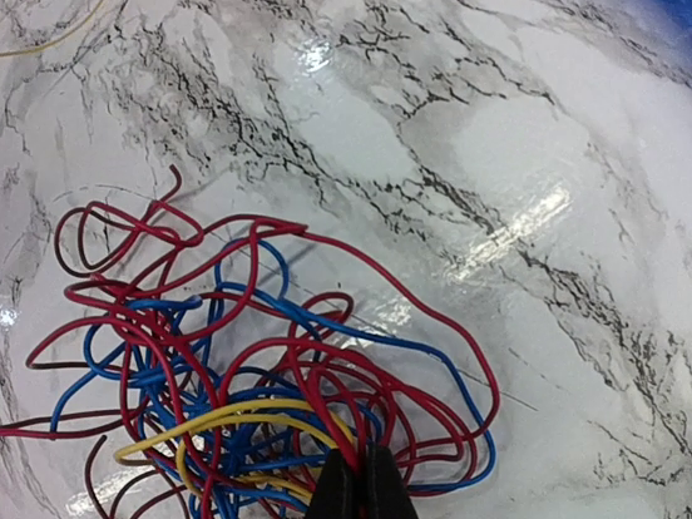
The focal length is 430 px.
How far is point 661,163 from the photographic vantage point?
11.8 cm

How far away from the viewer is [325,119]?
14.4 centimetres

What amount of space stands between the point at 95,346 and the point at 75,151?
0.089 m

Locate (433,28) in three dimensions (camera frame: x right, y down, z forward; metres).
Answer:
(0.032, -0.084, 0.140)

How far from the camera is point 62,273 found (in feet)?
0.532

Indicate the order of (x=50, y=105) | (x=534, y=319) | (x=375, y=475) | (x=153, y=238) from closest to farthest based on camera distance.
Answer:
(x=375, y=475) < (x=534, y=319) < (x=153, y=238) < (x=50, y=105)

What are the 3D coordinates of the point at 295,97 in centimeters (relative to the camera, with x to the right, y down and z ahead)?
(-1.8, -5.8, 14.8)

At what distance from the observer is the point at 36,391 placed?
0.160 meters

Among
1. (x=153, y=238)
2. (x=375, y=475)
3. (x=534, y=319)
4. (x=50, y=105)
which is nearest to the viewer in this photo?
(x=375, y=475)

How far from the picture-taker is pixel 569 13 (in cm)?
13.0

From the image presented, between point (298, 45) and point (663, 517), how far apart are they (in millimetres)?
219

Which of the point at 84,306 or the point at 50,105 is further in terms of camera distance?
the point at 50,105

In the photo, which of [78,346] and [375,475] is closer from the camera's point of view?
[375,475]

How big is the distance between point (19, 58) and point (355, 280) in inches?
9.86

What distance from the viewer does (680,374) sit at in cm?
10.9

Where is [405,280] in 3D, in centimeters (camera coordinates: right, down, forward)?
(1.8, 0.6, 13.2)

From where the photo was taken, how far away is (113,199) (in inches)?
6.29

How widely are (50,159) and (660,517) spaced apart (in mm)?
295

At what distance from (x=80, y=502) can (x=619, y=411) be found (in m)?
0.218

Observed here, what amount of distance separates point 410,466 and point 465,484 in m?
0.018

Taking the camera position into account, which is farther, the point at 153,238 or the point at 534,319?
the point at 153,238

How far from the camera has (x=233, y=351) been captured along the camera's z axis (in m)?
0.141

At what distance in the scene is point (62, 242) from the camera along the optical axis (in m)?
0.164
